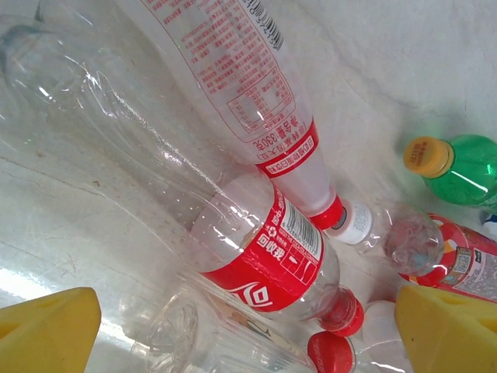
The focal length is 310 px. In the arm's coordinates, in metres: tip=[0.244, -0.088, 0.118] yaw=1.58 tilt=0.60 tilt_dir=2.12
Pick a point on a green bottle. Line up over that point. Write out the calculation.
Green bottle: at (458, 167)
Where the gripper would land: (159, 225)
Gap right in the image: about 0.220 m
Gap up in the image: about 0.026 m
Image right, in the arm's axes = (cos(yaw), sin(yaw)) = (cos(1.58), sin(1.58)) = (-0.009, 1.000)
Image up, in the arm's axes = (-sin(yaw), cos(yaw)) = (-1.000, -0.009)
Move = gap right * image right + gap up * image up = 0.220 * (-0.009, 1.000) + 0.026 * (-1.000, -0.009) = (-0.028, 0.220) m
New position = tip + move = (0.244, -0.088) + (-0.028, 0.220) = (0.216, 0.132) m
Distance to move = sqrt((-0.028)^2 + 0.220^2) = 0.222 m
Lined up before the move (within 0.02 m)? 0.222 >= 0.02, so no
